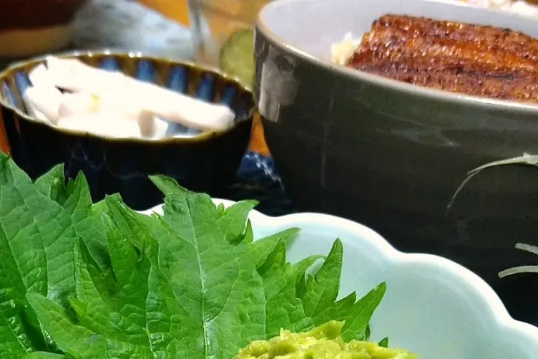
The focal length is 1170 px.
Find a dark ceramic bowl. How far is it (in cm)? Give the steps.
Location: (133, 155)
Edges: (6, 130), (249, 138)
Apparent span = √((249 − 6)² + (138 − 130)²) = 243 px
True span ≈ 8.4 cm
Depth = focal length × true span / apparent span = 1170 × 8.4 / 243 = 40.4 cm
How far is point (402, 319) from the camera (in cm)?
35.0
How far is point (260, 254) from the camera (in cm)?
34.8
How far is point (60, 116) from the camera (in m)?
0.419
